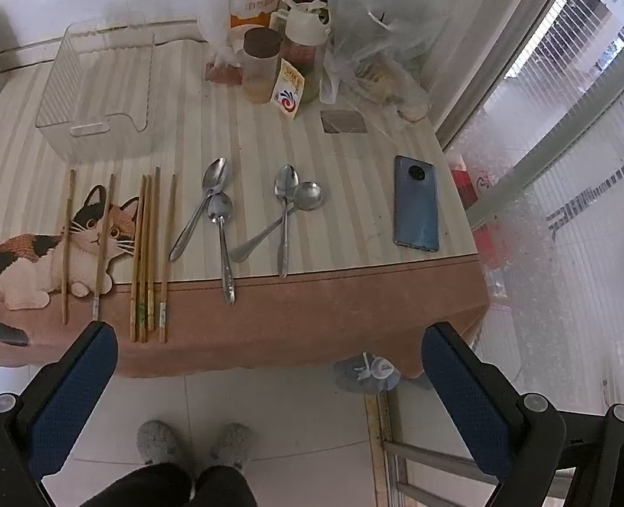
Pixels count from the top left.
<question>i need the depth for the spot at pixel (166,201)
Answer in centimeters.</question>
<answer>46.3 cm</answer>
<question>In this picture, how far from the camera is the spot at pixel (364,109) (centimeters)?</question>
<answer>58.2 cm</answer>
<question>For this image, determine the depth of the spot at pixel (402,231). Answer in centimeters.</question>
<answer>51.4 cm</answer>
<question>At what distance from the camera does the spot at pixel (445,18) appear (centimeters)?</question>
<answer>52.1 cm</answer>
